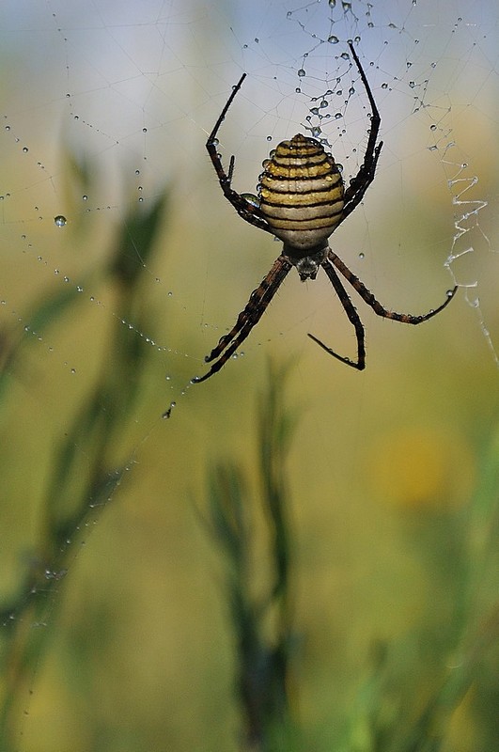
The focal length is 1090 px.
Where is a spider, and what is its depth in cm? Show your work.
Position in the image: (303, 225)
Edges: (308, 335), (350, 41)
Size in pixels = sqrt((350 - 308)^2 + (335 - 41)^2) = 297 px
Real size: about 3.4 cm
Depth = focal length * real size / size in pixels = 1090 * 3.4 / 297 = 12.5 cm
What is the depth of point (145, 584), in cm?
15.1
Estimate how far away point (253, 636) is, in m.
0.089
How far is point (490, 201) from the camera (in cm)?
16.5
